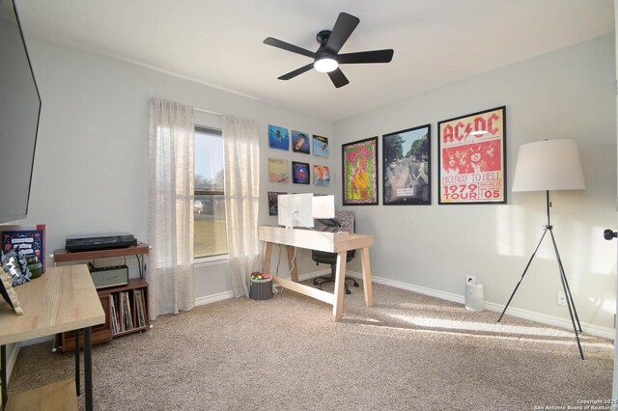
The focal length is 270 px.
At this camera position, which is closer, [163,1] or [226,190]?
[163,1]

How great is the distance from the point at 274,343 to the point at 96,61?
2960 mm

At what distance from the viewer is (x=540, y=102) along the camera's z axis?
2559mm

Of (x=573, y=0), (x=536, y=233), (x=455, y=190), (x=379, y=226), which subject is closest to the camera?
(x=573, y=0)

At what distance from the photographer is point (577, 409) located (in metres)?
1.49

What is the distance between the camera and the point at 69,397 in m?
1.31

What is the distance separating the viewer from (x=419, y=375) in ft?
5.83

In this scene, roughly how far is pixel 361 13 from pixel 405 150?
1907mm

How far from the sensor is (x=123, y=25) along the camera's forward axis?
2.11 meters

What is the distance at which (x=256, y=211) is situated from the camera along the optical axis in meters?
3.42

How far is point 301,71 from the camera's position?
7.66ft

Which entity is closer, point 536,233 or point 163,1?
point 163,1

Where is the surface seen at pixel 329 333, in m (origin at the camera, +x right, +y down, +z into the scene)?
(0.18, 1.12, 2.38)

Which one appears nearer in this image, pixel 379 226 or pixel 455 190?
pixel 455 190

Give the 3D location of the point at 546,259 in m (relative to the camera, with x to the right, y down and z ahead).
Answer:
(2.21, 0.50, 2.54)

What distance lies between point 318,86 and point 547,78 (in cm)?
221

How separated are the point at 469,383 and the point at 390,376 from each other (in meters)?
0.48

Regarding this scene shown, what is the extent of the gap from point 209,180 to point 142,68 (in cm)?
128

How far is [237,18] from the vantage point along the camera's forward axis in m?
2.06

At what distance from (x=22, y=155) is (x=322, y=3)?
193cm

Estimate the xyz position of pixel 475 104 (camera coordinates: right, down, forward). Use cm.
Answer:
(181, -110, 296)

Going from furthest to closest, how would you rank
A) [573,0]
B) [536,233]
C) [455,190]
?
[455,190] > [536,233] > [573,0]

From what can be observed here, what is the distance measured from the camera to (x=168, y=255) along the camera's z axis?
2.78 meters
